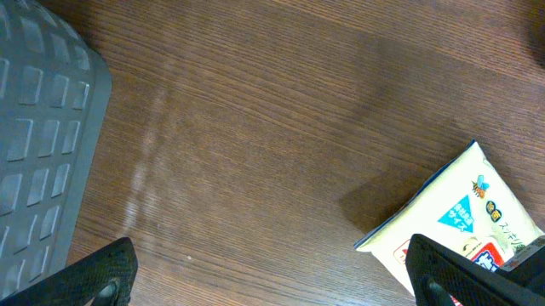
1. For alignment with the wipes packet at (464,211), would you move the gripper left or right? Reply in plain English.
The lateral correction needed for the wipes packet at (464,211) is to the right.
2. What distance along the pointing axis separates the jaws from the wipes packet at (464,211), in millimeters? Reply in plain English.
Along the tool axis, the wipes packet at (464,211) sits beyond the tool tip by 107 mm.
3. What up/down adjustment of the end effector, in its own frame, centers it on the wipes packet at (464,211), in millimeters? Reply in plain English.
The up/down move of the end effector in its own frame that lines it up with the wipes packet at (464,211) is 67 mm down.
